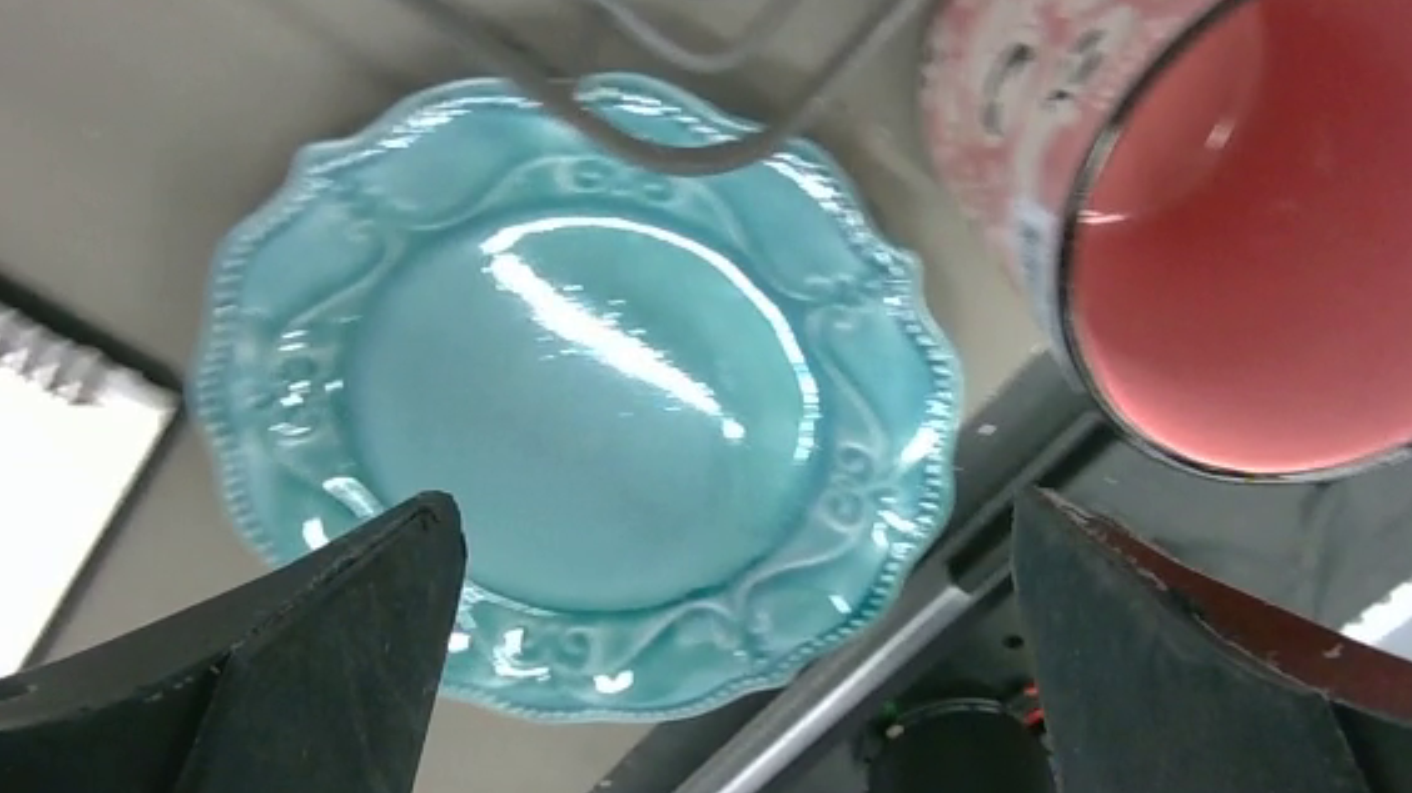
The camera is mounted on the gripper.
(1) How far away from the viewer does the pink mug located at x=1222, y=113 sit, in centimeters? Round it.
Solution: I'd estimate 22 centimeters.
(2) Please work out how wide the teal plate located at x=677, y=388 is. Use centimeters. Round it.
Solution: About 20 centimeters.
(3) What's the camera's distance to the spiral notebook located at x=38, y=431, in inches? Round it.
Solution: It's roughly 11 inches from the lens.
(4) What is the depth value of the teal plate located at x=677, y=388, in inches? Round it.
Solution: 11 inches.
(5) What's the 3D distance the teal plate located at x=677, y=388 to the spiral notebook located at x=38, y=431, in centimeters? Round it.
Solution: Close to 18 centimeters.
